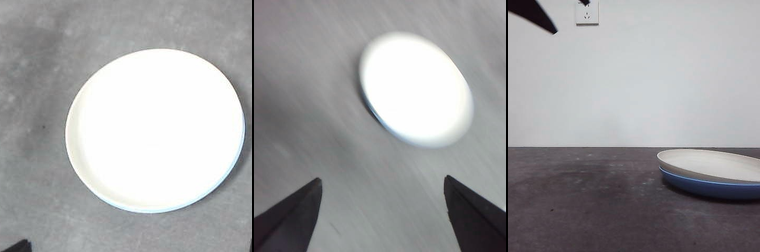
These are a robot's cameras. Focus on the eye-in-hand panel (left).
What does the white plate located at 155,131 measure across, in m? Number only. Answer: 0.205
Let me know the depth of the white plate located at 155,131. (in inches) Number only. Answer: 16.5
